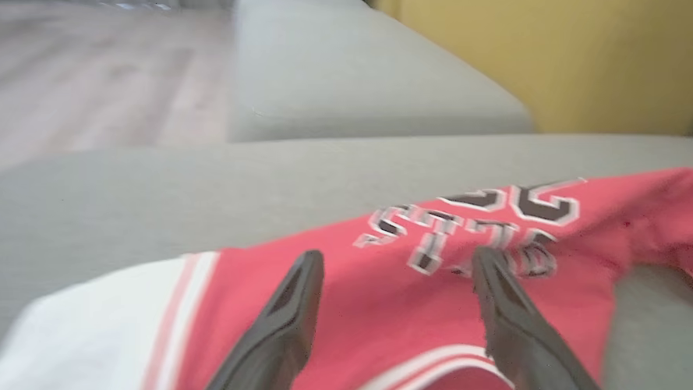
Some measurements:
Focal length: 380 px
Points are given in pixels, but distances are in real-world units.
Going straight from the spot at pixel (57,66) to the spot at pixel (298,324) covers 2277mm.
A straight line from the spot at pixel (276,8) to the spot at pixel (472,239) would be 1318mm long.
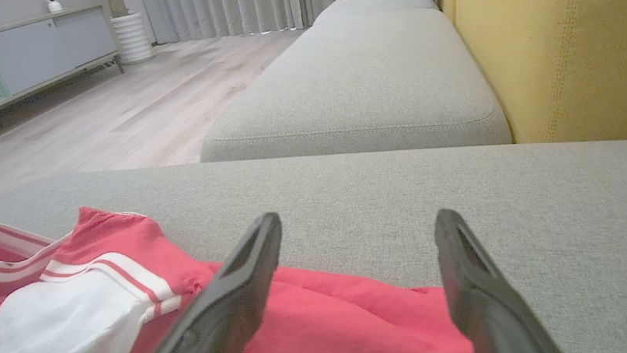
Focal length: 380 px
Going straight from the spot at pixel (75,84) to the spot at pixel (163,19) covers 1347mm.
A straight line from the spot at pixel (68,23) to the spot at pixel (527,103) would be 2997mm long.
